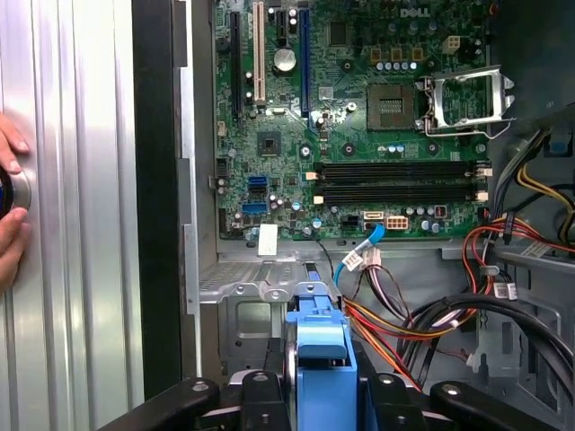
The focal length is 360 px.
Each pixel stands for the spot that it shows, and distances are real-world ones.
spatial distance pixel column 361, row 48 to pixel column 455, row 108: 10 centimeters
closest to lens, pixel column 172, row 163 or pixel column 52, row 337: pixel column 172, row 163
pixel column 284, row 88 depth estimate: 32 centimeters
range to pixel column 361, row 48: 31 centimeters
front-most of pixel column 455, row 108, pixel column 361, row 361: pixel column 361, row 361
